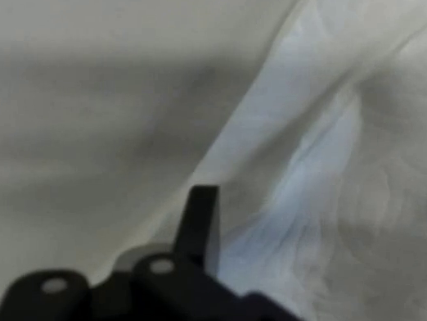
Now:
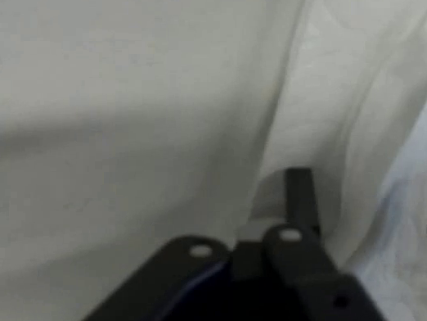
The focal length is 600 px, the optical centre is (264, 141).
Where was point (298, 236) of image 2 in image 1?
on the gripper
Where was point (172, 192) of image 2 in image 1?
hidden
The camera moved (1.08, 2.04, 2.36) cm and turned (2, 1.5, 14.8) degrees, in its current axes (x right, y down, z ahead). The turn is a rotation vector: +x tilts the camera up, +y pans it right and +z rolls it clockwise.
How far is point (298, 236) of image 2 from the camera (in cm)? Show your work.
Match in image 1: it moves with the camera, so can't triangulate
Estimated depth ~ 12.6 cm
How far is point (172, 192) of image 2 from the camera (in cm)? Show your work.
Match in image 1: hidden, so can't triangulate
Estimated depth ~ 17.1 cm
